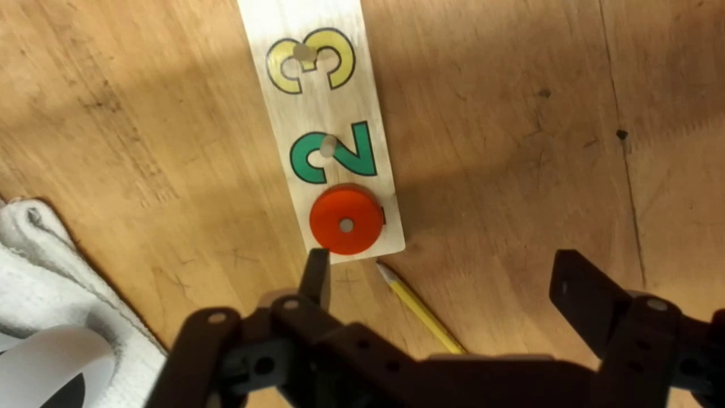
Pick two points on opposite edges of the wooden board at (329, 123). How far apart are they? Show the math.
Actual span ≈ 5.3 cm
Edges: (274, 134), (381, 114)
Span in pixels = √((381 - 274)² + (134 - 114)²) = 109 px
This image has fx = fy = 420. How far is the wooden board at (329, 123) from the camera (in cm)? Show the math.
Depth = focal length × actual span / span in pixels = 420 × 5.3 / 109 = 20.4 cm
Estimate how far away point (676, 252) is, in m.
0.237
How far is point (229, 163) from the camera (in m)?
0.219
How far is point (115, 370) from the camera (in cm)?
25.3
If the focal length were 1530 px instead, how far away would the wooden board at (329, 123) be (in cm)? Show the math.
Depth = focal length × actual span / span in pixels = 1530 × 5.3 / 109 = 74.4 cm
